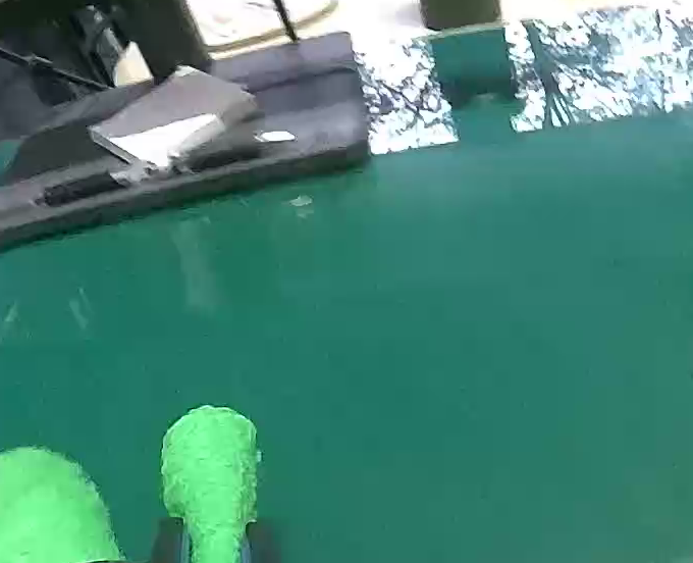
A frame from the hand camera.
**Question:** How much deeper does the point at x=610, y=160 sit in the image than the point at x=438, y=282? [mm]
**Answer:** 44 millimetres

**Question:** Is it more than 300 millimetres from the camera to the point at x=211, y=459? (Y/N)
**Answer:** N

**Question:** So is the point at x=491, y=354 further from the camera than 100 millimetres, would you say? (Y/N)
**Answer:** Y

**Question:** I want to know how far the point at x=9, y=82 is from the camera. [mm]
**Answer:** 1944 millimetres

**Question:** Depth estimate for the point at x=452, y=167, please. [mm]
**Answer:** 340 millimetres

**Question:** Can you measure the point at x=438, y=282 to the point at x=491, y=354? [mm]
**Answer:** 44 millimetres

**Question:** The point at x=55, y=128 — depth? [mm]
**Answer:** 464 millimetres

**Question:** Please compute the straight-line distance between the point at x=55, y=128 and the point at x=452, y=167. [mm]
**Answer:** 272 millimetres

